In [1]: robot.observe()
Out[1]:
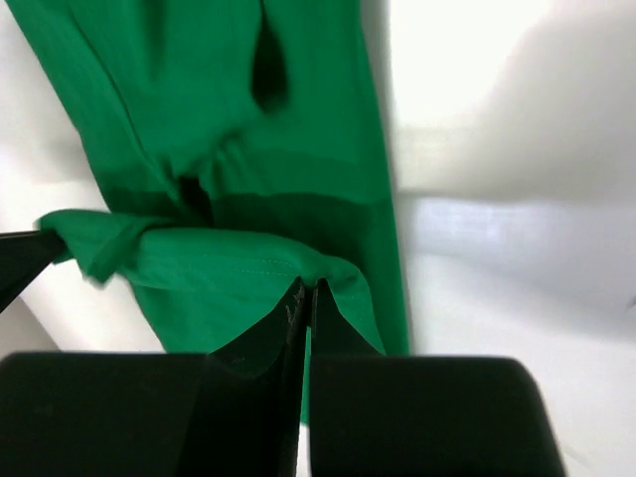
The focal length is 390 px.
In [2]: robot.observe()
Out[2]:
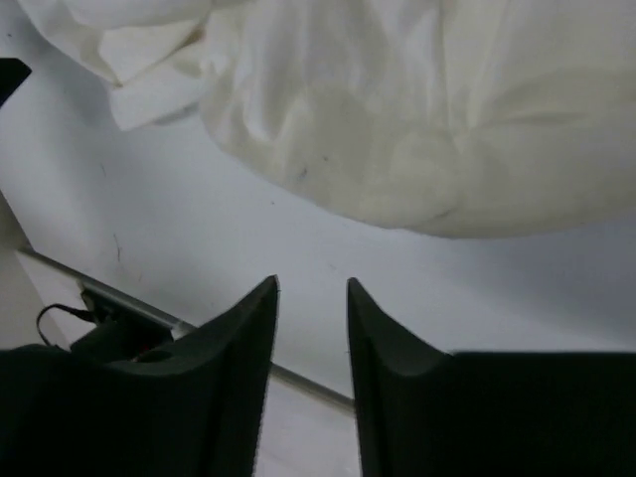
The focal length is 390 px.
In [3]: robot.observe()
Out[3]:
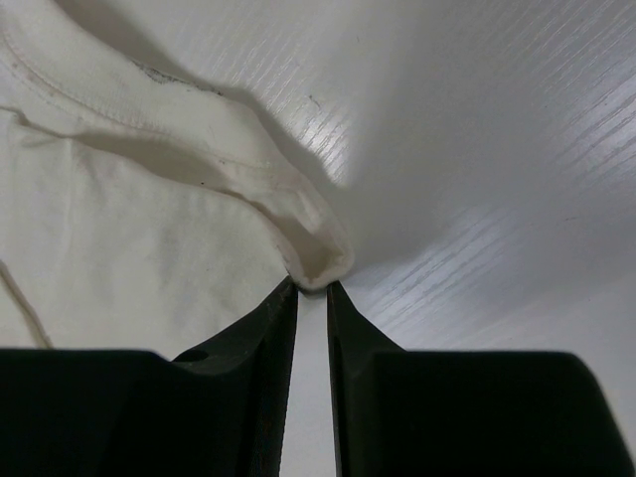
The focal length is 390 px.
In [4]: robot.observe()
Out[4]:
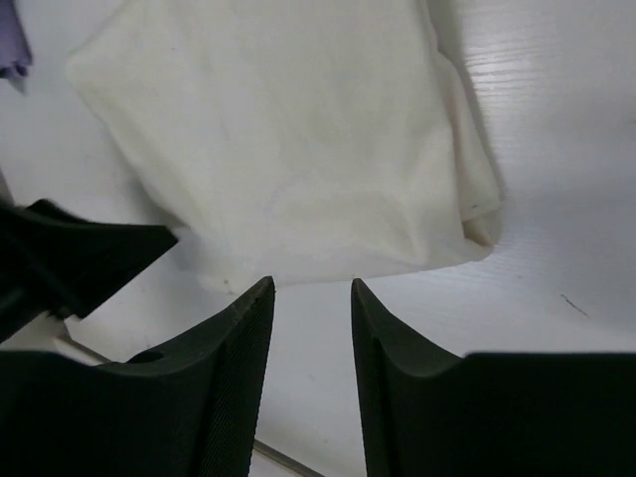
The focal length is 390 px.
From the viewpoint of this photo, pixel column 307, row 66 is 23 centimetres away.
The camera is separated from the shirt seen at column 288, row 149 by 27 centimetres.
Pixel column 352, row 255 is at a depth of 27 centimetres.
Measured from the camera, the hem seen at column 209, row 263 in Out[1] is 20 centimetres away.
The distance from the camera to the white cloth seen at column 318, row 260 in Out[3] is 14 centimetres.
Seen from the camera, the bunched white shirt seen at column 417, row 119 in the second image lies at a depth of 17 centimetres.
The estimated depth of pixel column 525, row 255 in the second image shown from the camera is 18 centimetres.
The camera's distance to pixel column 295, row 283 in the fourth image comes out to 31 centimetres.
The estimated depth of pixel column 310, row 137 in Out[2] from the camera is 21 centimetres.
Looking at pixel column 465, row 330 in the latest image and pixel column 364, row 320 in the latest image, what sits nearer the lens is pixel column 364, row 320 in the latest image.
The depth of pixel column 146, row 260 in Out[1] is 22 centimetres.
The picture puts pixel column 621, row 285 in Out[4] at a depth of 19 centimetres.
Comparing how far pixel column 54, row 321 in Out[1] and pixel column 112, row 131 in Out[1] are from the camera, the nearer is pixel column 112, row 131 in Out[1].
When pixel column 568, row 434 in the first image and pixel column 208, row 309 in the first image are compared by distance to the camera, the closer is pixel column 568, row 434 in the first image.
